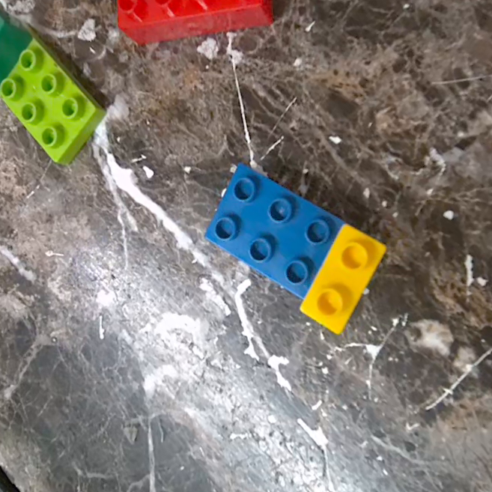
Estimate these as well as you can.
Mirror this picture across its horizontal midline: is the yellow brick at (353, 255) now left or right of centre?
right
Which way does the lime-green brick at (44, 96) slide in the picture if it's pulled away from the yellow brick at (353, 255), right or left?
left
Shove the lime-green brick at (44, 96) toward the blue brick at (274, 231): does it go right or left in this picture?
right
